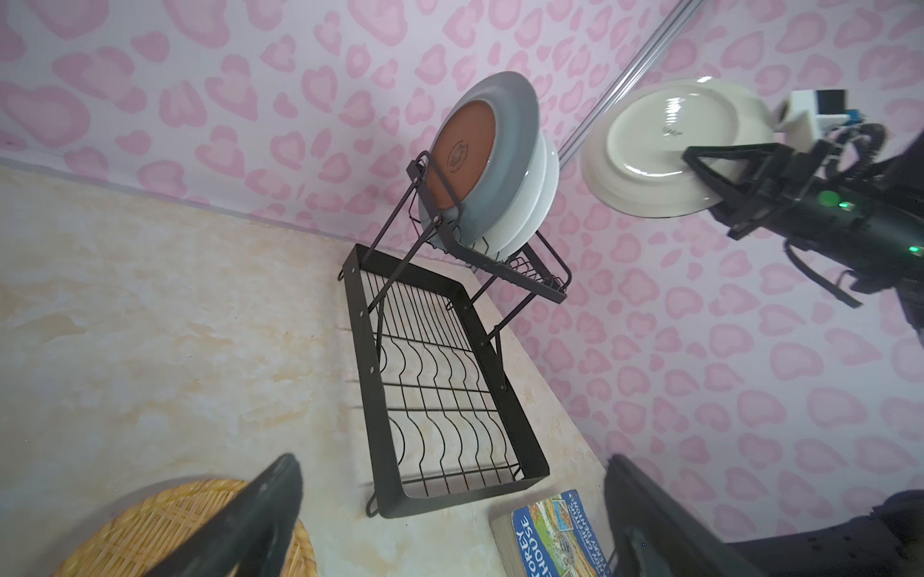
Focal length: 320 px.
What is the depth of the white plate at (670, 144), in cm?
40.2
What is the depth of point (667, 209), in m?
0.38
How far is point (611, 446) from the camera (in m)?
0.80
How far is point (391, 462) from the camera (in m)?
0.35
